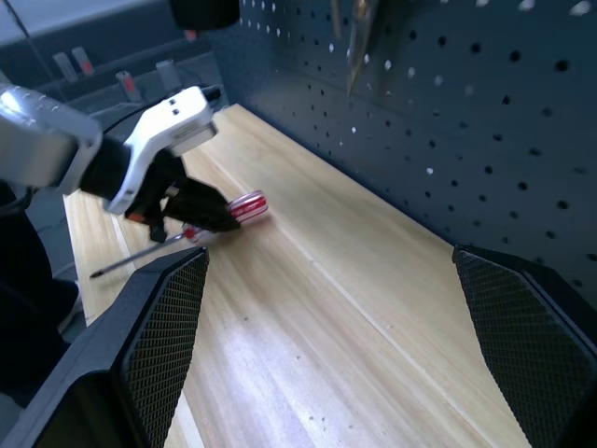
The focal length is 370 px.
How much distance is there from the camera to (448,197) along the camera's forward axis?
28.6 centimetres

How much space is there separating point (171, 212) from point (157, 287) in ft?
0.859

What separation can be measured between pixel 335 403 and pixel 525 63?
222 millimetres

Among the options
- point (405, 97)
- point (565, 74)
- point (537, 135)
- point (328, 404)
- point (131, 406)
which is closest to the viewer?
point (131, 406)

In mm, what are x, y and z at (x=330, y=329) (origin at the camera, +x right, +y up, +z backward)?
(28, -78, -271)

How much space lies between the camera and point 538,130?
196 mm

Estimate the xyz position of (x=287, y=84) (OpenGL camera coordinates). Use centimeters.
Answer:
(-0.6, 16.7, -43.5)

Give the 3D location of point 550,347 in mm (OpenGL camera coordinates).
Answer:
(47, -22, -66)

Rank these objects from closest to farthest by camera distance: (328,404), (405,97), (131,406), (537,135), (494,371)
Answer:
1. (131,406)
2. (494,371)
3. (537,135)
4. (328,404)
5. (405,97)

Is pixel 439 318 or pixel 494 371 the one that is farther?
pixel 439 318

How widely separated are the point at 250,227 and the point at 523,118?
0.823 ft

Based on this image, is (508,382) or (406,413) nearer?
(508,382)

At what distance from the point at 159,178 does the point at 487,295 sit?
10.27 inches

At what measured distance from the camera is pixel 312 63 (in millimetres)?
363

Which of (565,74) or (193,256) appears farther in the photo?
(565,74)

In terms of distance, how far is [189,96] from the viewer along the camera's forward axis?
28.2cm

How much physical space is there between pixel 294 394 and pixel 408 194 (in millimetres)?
195

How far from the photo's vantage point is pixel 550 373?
0.066 metres

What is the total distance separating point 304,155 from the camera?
45.6 centimetres

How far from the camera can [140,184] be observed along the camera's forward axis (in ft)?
0.909

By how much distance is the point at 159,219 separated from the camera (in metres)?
0.319

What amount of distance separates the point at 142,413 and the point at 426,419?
204mm

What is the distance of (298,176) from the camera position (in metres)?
0.424
